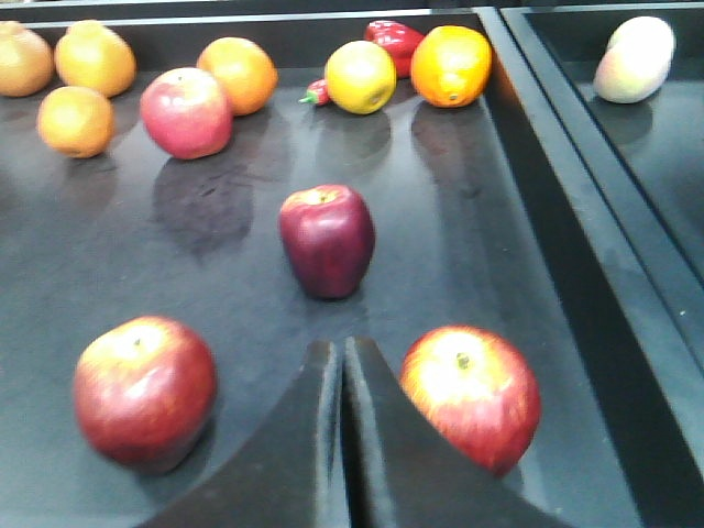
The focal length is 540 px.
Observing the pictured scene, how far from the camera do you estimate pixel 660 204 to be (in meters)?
0.512

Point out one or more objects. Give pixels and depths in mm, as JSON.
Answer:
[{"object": "oranges", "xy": [240, 74], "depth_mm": 654}, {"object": "blushed apple", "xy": [472, 394], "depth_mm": 275}, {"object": "dark red apple", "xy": [327, 241], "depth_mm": 392}]

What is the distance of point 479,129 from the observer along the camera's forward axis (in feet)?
2.110

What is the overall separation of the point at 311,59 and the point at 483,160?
35.7 centimetres

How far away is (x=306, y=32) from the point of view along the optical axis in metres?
0.797

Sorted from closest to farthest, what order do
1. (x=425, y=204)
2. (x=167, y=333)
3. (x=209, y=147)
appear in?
(x=167, y=333) < (x=425, y=204) < (x=209, y=147)

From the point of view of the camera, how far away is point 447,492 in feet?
0.212

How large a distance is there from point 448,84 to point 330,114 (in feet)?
0.500

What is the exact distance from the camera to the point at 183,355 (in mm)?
306

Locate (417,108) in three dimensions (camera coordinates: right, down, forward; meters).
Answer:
(0.100, -0.168, 0.696)

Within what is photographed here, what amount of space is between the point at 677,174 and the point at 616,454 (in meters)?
0.343

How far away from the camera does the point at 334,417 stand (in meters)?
0.088

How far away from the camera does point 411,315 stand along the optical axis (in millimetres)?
421

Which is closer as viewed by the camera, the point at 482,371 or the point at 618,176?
the point at 482,371

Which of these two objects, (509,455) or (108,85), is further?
(108,85)

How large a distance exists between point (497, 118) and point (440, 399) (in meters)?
0.437

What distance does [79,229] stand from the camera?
20.84 inches

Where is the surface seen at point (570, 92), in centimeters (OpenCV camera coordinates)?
(23.0, -14.6, 54.2)
